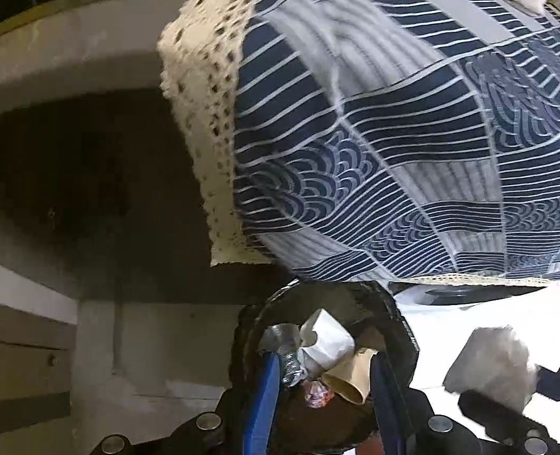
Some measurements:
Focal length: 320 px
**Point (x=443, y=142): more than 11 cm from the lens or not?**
Yes.

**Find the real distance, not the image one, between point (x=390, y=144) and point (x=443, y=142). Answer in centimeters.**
3.2

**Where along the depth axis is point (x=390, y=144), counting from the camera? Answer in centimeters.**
18.6

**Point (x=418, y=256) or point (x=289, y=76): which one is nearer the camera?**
point (x=289, y=76)

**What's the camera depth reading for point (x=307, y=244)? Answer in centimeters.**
27.1

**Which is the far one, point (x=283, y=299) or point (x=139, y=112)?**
point (x=283, y=299)

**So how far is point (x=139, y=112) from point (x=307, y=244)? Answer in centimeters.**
16.8

